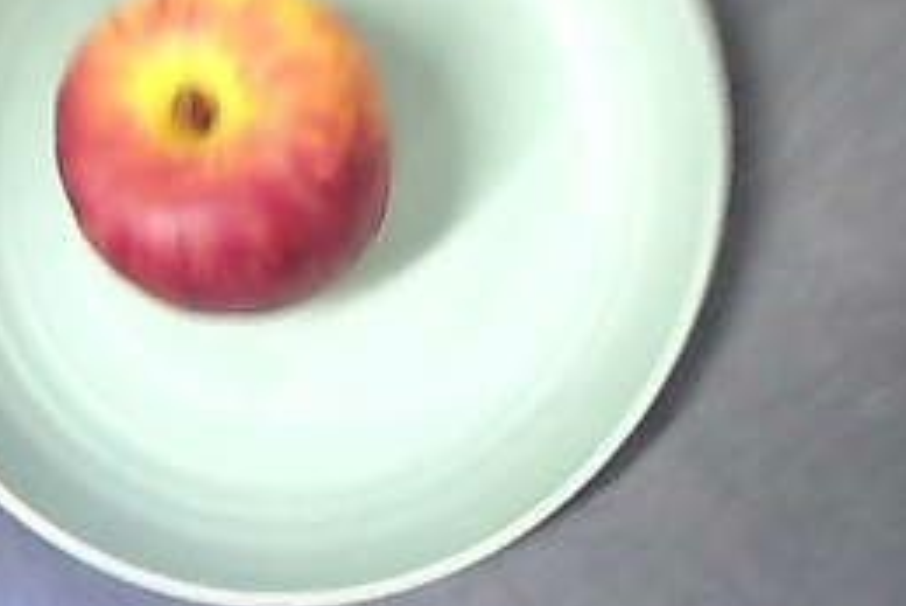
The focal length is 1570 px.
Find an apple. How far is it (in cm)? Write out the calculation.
Position in the image: (222, 120)
Edge pixels: (57, 138), (386, 138)
Size in pixels = 386 - 57 = 329 px
Actual size ≈ 6.8 cm
Distance from the camera = focal length × actual size / size in pixels = 1570 × 6.8 / 329 = 32.4 cm
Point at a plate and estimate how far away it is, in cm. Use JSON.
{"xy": [330, 453], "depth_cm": 37.6}
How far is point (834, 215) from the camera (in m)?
0.373
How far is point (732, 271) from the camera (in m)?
0.376
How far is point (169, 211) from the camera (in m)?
0.317
